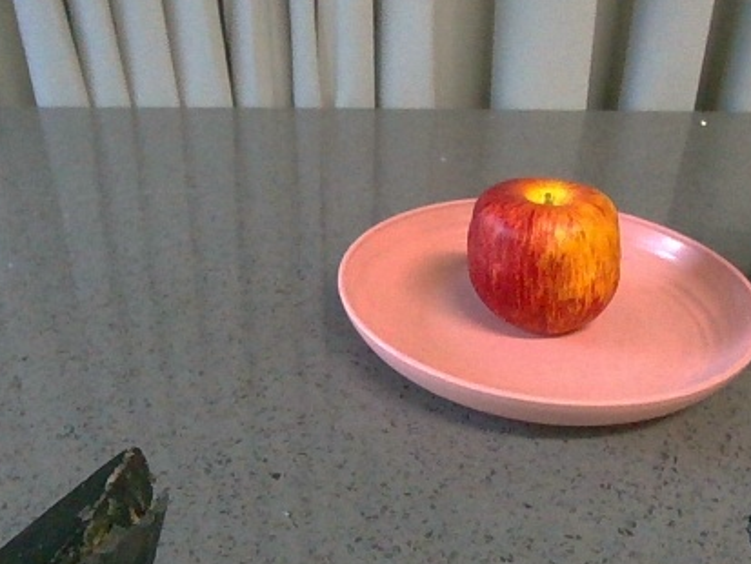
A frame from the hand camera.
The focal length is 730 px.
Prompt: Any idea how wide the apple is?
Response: Approx. 2.7 in.

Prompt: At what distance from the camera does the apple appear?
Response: Approx. 12.0 in.

